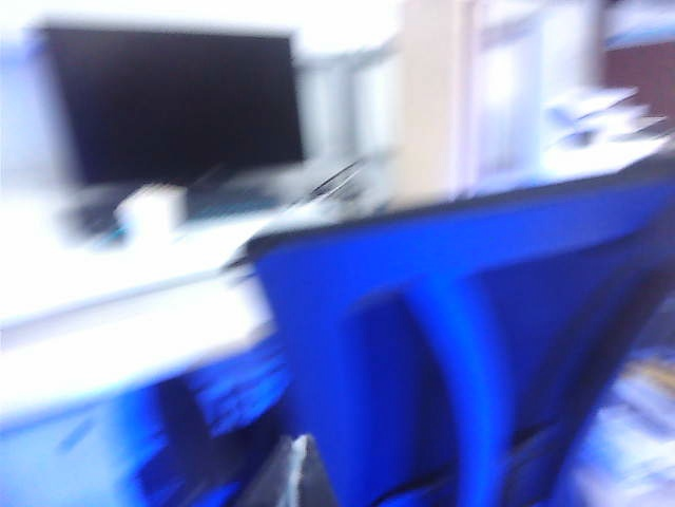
[request] For the dark monitor @ x=169, y=100, is its width over 0.7 m? Reply YES or NO.
[reply] NO
[request] Length of the dark monitor @ x=169, y=100 (longest side) in m? Number only.
[reply] 0.49
[request] Estimate the distance that separates the dark monitor @ x=169, y=100 and the table @ x=105, y=339. Report lengths in m. Number only.
[reply] 0.56
